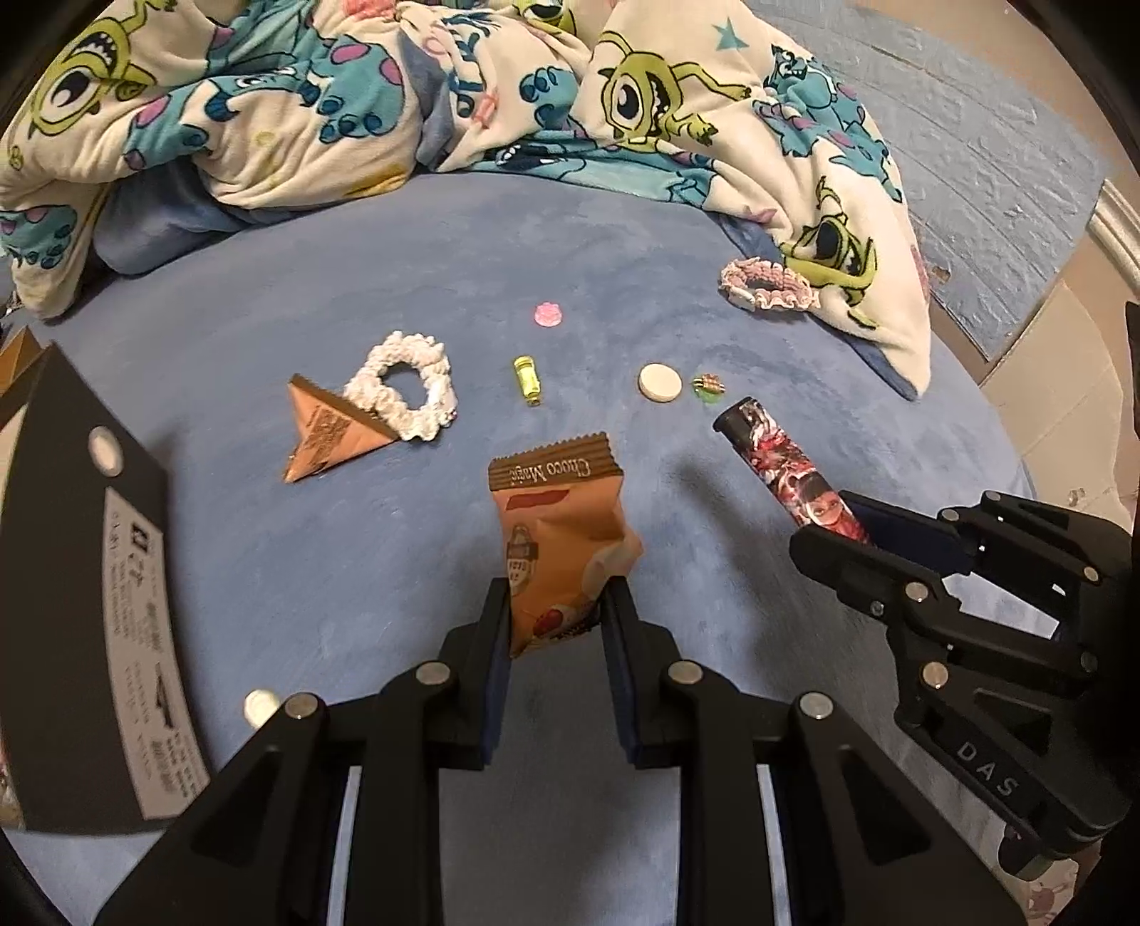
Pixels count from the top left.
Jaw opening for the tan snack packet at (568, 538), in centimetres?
3.2 centimetres
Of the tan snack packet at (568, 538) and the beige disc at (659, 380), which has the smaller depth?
the tan snack packet
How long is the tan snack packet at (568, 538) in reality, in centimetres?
5.0 centimetres
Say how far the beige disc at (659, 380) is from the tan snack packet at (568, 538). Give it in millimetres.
159 millimetres
